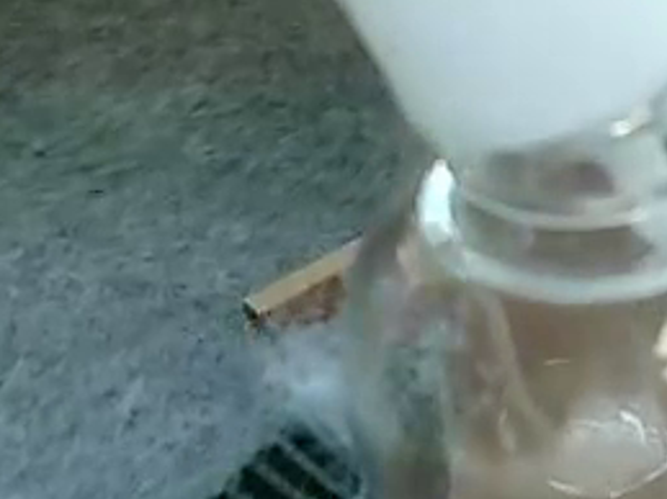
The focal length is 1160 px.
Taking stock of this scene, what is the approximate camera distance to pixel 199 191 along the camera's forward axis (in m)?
0.30

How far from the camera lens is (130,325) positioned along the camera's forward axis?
0.27 m

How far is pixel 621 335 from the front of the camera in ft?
0.28

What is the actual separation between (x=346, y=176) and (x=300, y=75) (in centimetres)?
4.8

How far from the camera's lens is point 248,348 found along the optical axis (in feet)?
0.84

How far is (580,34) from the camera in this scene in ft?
0.21

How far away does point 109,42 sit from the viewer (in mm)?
357

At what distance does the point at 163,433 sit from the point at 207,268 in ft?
0.15

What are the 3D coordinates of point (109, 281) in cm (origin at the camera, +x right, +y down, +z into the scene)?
(-5.1, 0.7, 28.1)

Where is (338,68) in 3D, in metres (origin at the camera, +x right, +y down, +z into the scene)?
(0.001, -0.050, 0.319)

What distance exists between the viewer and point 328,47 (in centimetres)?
32.7

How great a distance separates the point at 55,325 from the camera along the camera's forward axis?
277mm

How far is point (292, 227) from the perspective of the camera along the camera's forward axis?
0.28m

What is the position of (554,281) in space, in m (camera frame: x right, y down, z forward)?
(0.016, 0.002, 0.084)

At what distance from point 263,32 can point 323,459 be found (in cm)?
24.9
